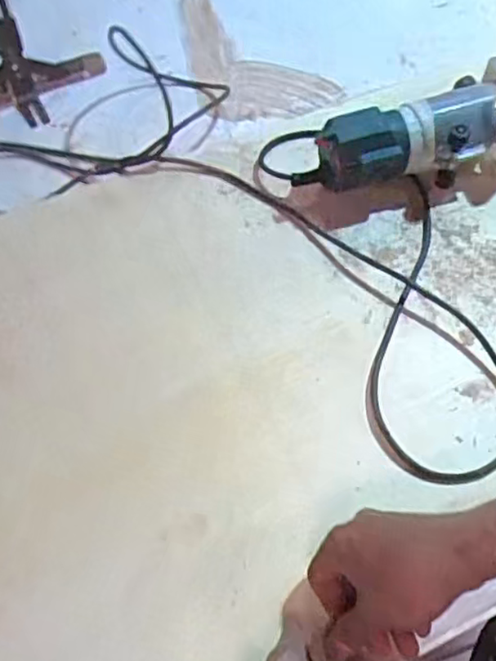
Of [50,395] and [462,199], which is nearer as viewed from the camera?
[50,395]

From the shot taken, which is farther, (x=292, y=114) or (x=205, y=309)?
(x=292, y=114)

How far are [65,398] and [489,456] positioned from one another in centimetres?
35.6

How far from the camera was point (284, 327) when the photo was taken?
59.5 centimetres

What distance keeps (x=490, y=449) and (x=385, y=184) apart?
28.5 cm

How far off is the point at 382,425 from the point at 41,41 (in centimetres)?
75.1

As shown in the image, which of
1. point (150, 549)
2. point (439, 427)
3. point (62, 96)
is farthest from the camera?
point (62, 96)

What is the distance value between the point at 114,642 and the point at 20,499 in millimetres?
131

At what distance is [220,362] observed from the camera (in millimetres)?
581

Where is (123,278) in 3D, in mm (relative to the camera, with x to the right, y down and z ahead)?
(-118, -49, 623)

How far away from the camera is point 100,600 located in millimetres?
474

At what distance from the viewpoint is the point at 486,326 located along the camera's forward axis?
59.2cm

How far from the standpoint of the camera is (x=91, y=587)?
478 mm

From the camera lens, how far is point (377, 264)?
2.004ft

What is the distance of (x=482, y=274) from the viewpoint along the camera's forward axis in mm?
627

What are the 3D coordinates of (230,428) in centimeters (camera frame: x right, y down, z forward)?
(-1.5, 8.3, 54.5)

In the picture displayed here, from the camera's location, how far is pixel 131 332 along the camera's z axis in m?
0.592

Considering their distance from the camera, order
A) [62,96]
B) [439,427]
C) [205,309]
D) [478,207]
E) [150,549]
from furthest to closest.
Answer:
[62,96], [478,207], [205,309], [439,427], [150,549]

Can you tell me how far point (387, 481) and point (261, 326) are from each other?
180 millimetres

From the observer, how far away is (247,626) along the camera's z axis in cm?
45.8

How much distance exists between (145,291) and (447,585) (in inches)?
14.87

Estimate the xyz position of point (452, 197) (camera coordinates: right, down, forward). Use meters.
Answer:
(0.209, -0.135, 0.673)

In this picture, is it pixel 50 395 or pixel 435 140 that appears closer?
pixel 50 395
